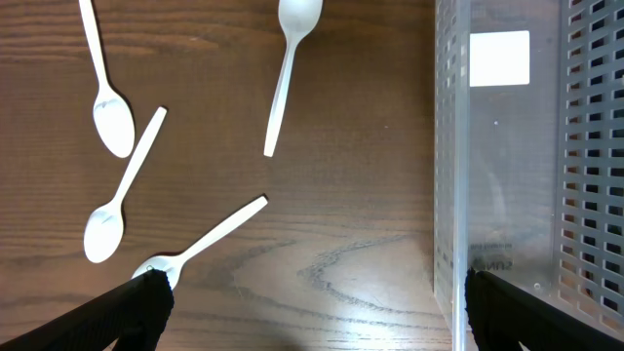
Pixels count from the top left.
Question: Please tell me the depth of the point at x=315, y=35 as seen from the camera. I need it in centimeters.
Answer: Around 28.3 cm.

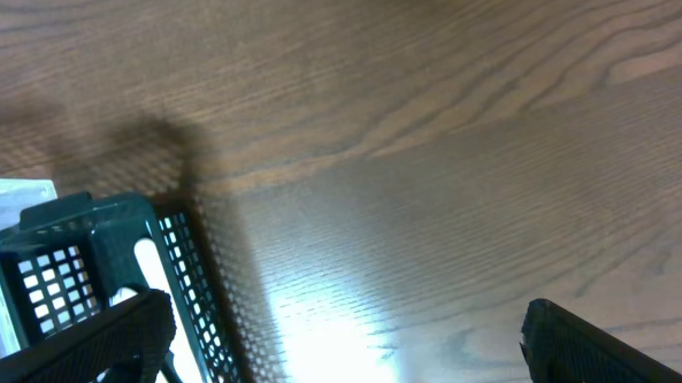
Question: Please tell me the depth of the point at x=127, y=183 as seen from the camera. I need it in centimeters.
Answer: Around 35.3 cm.

